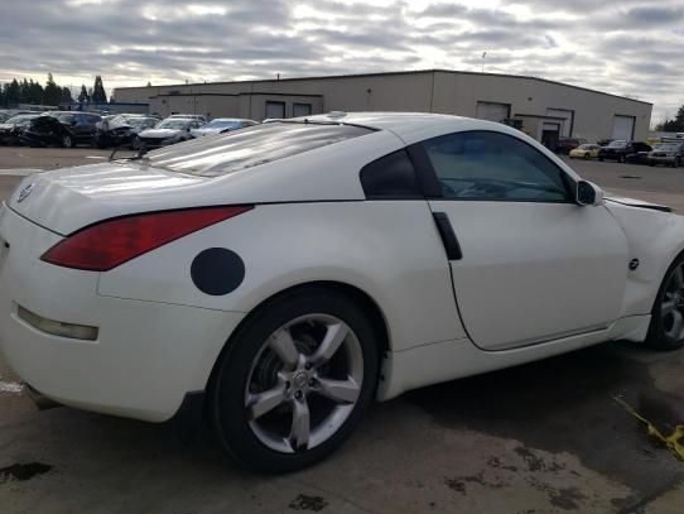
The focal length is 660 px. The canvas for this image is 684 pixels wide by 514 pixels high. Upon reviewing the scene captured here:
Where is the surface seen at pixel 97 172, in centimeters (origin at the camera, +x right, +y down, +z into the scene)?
(-119, -41, 319)

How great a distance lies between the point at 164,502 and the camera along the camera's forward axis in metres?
2.58

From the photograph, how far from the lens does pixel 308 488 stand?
270cm

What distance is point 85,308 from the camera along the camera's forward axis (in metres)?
2.27

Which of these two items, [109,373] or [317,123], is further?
[317,123]

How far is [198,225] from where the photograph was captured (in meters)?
2.43

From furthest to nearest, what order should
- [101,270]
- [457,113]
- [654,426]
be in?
1. [457,113]
2. [654,426]
3. [101,270]

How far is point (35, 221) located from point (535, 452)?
2424 mm

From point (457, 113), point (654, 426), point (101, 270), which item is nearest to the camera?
point (101, 270)

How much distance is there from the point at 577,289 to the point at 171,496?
231 cm

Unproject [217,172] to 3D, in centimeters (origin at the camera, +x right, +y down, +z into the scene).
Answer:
(-55, -38, 291)

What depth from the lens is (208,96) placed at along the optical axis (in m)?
77.0

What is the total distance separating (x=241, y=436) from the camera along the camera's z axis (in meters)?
2.58

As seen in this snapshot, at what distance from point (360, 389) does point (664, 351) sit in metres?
2.72

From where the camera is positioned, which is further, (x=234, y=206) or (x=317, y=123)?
(x=317, y=123)

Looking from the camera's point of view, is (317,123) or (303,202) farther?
(317,123)

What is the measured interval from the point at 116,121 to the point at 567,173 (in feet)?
99.0

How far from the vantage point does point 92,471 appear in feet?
9.07

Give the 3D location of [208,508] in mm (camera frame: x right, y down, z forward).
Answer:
(-513, 968, 2543)

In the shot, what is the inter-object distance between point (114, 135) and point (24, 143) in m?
3.68

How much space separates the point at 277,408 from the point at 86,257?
102 cm

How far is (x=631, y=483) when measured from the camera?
2876mm

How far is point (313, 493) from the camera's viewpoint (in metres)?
2.67
